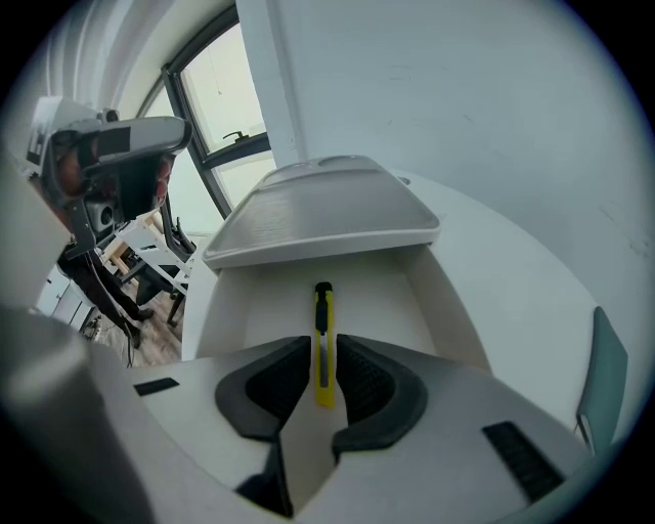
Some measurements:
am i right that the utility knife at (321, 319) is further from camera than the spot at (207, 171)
no

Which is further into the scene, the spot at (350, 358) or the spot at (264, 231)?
Of the spot at (350, 358) and the spot at (264, 231), the more remote from the camera is the spot at (264, 231).

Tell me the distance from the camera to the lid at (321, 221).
The scene depth at the lid at (321, 221) is 13.0 cm.

